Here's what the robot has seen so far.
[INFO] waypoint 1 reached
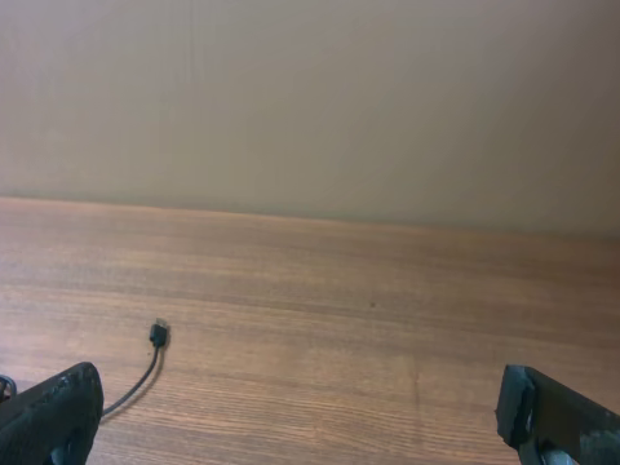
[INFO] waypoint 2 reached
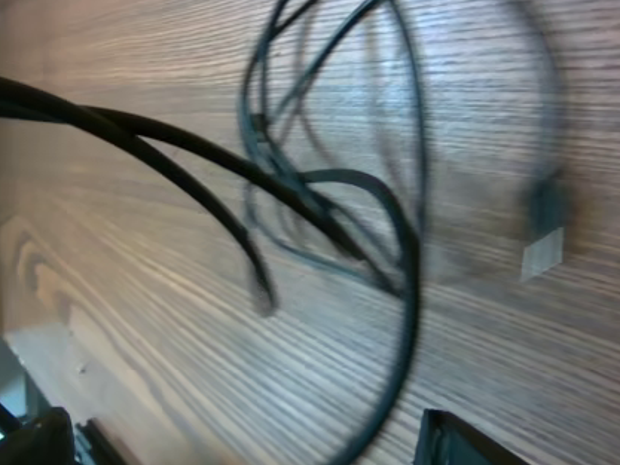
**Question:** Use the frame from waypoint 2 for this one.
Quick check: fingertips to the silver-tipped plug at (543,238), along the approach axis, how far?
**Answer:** 82 mm.

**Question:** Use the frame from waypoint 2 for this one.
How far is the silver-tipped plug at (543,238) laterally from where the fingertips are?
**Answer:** Right 100 mm.

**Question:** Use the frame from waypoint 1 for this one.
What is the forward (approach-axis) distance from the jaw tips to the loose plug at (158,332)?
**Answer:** 231 mm.

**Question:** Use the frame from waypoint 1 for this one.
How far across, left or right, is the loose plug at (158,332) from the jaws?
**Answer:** Left 136 mm.

